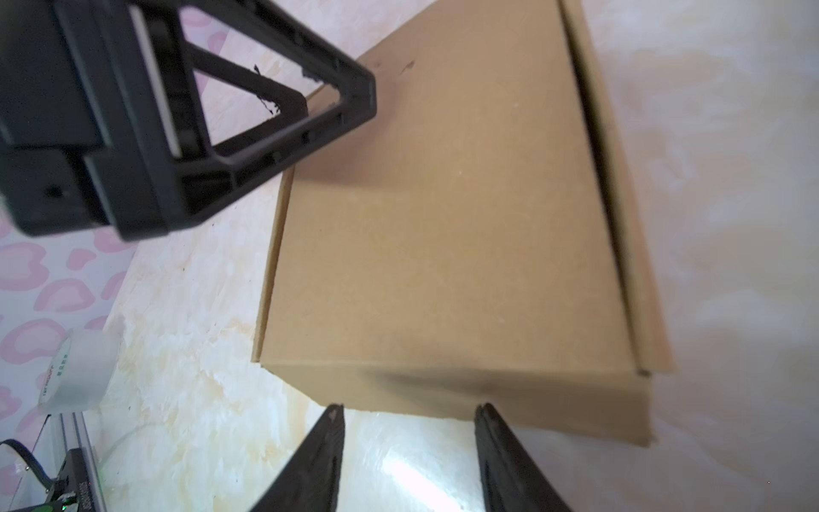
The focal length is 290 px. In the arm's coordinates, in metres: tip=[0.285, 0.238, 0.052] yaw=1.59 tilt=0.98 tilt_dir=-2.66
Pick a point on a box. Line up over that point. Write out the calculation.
Box: pixel (459, 281)
Going straight down, the gripper lands at: (447, 411)
Gap right in the picture ~ 0.027 m
Gap up in the picture ~ 0.038 m
Picture right, in the arm's axes = (cos(yaw), sin(yaw)) = (cos(1.59), sin(1.59)) = (-0.019, 1.000)
Picture up, in the arm's axes = (-sin(yaw), cos(yaw)) = (-1.000, -0.019)
Move = gap right * picture right + gap up * picture up = 0.027 * (-0.019, 1.000) + 0.038 * (-1.000, -0.019) = (-0.039, 0.026) m
Goal = tip + move = (0.285, 0.238) + (-0.039, 0.026) = (0.246, 0.264) m
Length of the move = sqrt((-0.039)**2 + 0.026**2) = 0.047 m
Lined up to begin with (within 0.02 m)? 0.047 >= 0.02, so no
